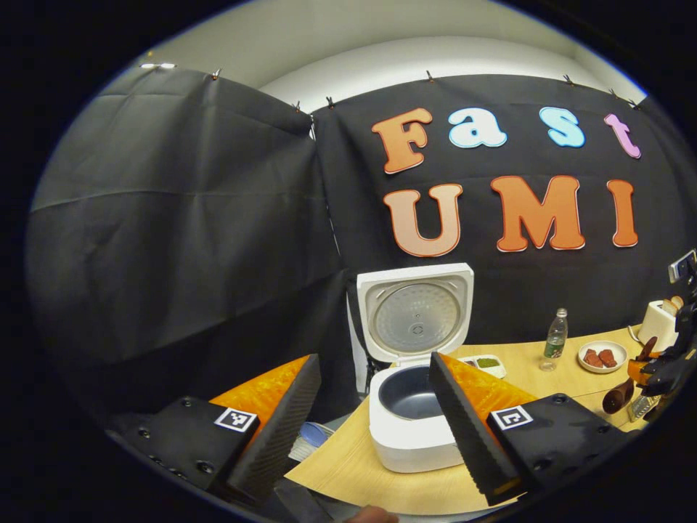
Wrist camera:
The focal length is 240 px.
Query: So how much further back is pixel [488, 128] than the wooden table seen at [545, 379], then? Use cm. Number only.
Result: 25.8
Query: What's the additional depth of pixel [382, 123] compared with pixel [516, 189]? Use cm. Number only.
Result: 29.4
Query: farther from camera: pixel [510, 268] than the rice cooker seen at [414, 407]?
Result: yes
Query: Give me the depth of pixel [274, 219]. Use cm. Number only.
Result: 81.5
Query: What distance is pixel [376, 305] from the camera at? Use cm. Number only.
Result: 45.5
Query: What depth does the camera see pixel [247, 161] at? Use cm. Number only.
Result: 72.0
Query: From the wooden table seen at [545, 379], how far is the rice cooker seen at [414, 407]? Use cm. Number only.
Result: 38.4
